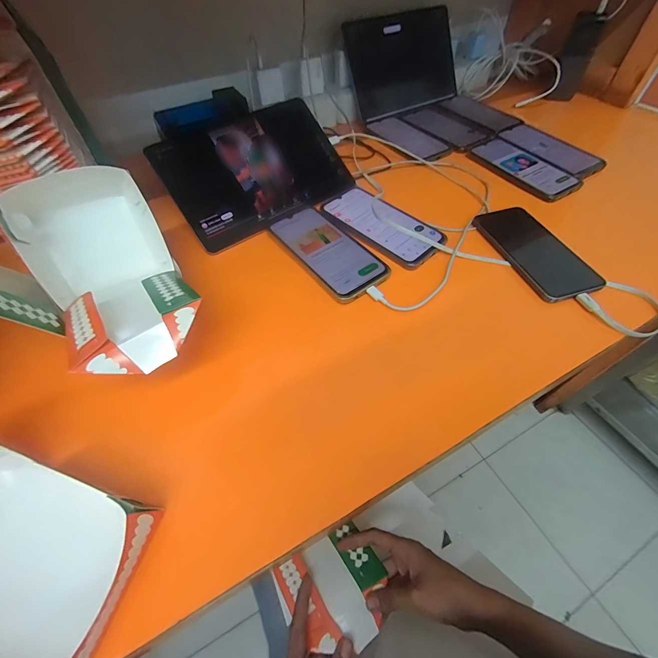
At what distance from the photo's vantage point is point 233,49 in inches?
21.17

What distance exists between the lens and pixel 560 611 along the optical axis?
2.606ft

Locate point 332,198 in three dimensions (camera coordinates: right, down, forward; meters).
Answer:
(0.005, -0.194, 0.468)

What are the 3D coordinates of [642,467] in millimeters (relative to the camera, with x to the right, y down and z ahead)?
(938, 415, 945)

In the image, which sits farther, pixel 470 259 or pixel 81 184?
pixel 470 259

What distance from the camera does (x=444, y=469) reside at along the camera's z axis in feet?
3.278

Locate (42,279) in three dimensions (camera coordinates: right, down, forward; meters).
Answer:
(-0.269, -0.047, 0.296)

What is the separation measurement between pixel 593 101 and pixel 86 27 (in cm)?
91.9

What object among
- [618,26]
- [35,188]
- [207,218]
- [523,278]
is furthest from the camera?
[618,26]

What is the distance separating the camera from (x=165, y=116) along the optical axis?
469mm

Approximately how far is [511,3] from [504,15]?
0.022 m

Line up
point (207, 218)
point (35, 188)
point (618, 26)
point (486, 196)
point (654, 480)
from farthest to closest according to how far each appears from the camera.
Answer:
point (654, 480) → point (618, 26) → point (486, 196) → point (207, 218) → point (35, 188)

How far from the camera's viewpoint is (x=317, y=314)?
382 millimetres

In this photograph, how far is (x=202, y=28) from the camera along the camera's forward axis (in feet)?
1.681

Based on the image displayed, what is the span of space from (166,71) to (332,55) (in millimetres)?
297

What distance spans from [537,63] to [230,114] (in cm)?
67.6

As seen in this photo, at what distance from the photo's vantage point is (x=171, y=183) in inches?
16.25

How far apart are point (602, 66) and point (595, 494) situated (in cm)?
109.0

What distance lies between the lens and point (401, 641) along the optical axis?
353mm

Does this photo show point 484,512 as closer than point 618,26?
No

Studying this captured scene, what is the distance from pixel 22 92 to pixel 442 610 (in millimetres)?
618

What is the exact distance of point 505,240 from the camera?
0.422 m

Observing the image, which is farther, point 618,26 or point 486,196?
point 618,26
